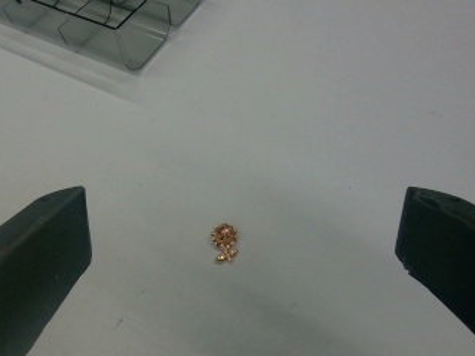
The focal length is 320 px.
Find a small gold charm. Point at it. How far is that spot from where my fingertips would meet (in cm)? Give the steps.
Where the fingertips would meet: at (237, 196), depth ~ 11.2 cm
Small gold charm: at (224, 244), depth ~ 18.4 cm
Ahead = object depth - fingertip depth = 18.4 - 11.2 = 7.2 cm
Right of the fingertips ~ -0.1 cm
Down from the fingertips ~ 3.1 cm
Straight-line distance = sqrt(ahead**2 + right**2 + down**2) = sqrt(7.2**2 + (-0.1)**2 + 3.1**2) = 7.8 cm
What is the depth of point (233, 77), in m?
0.249
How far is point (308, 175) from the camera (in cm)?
20.5
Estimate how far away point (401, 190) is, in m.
0.199
